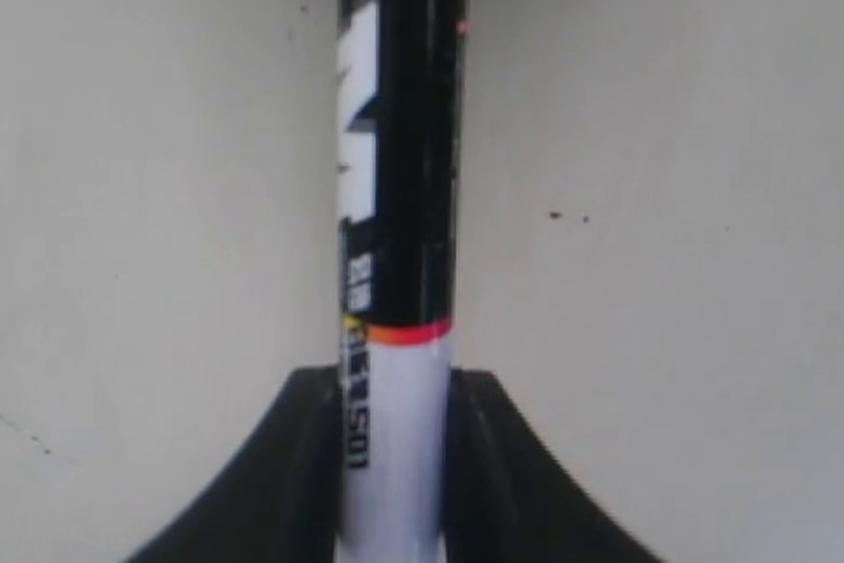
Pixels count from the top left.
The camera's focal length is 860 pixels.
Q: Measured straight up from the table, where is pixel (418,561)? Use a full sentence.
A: Relative to the table, the height of pixel (418,561) is 2.8 inches.
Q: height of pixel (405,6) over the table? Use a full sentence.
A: Pixel (405,6) is 2.2 inches above the table.
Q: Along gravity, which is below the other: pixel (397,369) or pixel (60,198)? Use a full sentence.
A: The one that's lower is pixel (60,198).
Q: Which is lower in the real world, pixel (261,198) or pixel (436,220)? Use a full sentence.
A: Of pixel (261,198) and pixel (436,220), pixel (261,198) is lower.
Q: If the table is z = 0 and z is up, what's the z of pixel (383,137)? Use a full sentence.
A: Pixel (383,137) is 2.3 inches above the table.
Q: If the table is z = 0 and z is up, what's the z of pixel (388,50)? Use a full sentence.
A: Pixel (388,50) is 2.2 inches above the table.
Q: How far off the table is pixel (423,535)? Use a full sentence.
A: Relative to the table, the height of pixel (423,535) is 2.8 inches.
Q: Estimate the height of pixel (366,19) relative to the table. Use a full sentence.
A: Pixel (366,19) is 2.2 inches above the table.
